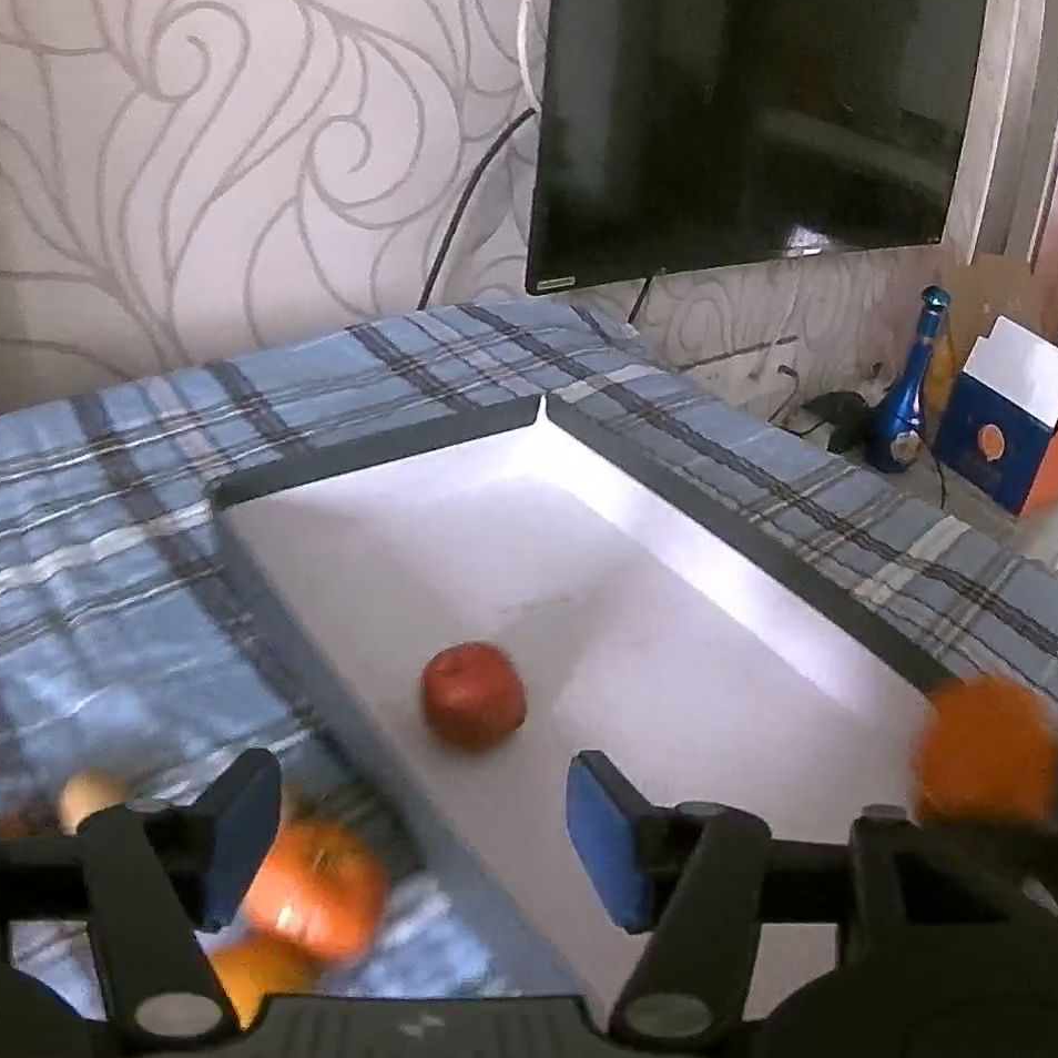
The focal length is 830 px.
> How much distance separates the camera from the red apple at column 472, row 692?
(1) 44.4 cm
(2) 25.2 cm
(2) 25.2 cm
> What's the camera's distance to the blue bottle at column 898, row 421?
(1) 113.2 cm
(2) 57.4 cm
(1) 113.2 cm
> Tell me if the red apple at column 472, row 692 would slide into a 2 cm opening without touching the sides.
(1) No
(2) Yes
(1) No
